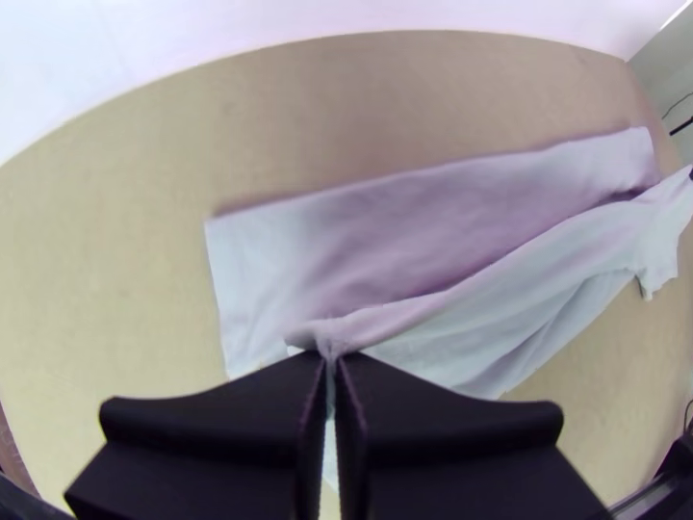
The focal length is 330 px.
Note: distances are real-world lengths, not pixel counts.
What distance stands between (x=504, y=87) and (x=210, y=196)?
34.3 centimetres

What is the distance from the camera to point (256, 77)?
26.2cm

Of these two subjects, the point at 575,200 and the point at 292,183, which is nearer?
the point at 292,183

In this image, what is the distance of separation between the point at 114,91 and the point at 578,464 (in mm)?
614

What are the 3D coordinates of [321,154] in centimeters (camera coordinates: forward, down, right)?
(25.6, -8.4, -1.9)

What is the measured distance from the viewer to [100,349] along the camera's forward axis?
0.192 m

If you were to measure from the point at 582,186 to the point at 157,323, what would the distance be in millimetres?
427

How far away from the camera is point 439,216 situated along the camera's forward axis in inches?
10.36

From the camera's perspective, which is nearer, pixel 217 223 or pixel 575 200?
pixel 217 223

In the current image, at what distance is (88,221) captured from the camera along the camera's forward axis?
0.681 feet

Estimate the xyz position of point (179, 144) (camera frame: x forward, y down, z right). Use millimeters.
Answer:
(235, -95, -135)

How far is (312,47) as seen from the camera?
0.282m

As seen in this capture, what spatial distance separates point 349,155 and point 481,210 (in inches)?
4.82

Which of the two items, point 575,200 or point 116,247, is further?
point 575,200

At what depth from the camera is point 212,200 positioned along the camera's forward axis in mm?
232

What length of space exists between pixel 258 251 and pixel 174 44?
209mm

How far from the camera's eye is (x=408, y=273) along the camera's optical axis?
24.3 cm

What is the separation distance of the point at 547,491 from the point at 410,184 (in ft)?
0.834

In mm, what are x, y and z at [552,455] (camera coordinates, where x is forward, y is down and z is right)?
(37, 30, 32)

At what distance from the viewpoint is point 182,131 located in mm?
238

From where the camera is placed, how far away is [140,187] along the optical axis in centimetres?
22.2
